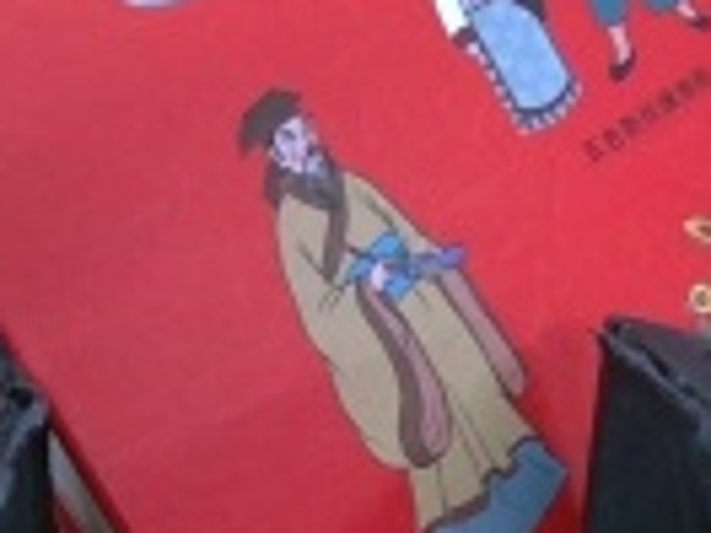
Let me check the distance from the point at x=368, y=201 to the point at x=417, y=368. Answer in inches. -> 0.6 in.
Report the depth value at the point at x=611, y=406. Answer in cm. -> 9.4 cm.
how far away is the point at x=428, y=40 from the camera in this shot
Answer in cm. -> 10.1 cm.
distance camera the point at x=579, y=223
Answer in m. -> 0.104 m.
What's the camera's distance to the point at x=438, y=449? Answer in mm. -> 95 mm.
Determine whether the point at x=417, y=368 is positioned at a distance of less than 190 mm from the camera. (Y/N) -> Y.
